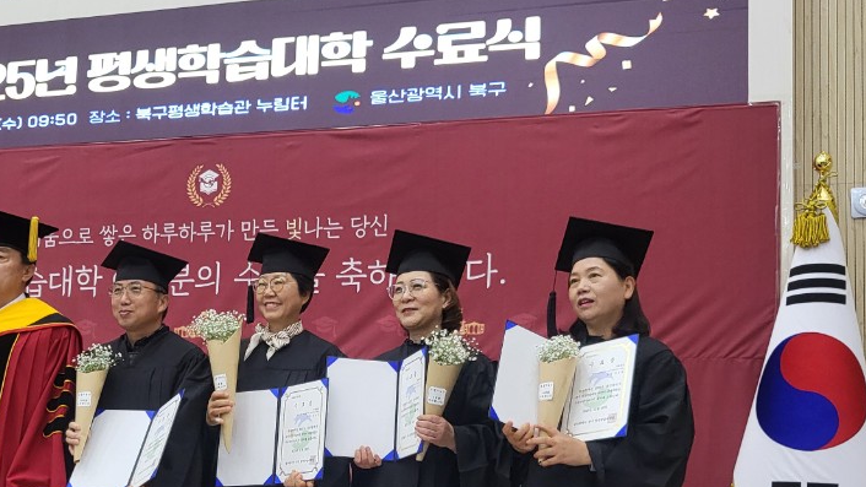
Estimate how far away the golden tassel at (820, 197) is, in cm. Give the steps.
Edge pixels: (828, 153), (798, 248)
Real size ~ 37.4 cm
Size in pixels = sqrt((828 - 798)**2 + (248 - 153)**2) = 100 px
Focal length ~ 1180 px
Distance from the camera = focal length * real size / size in pixels = 1180 * 37.4 / 100 = 441.3 cm
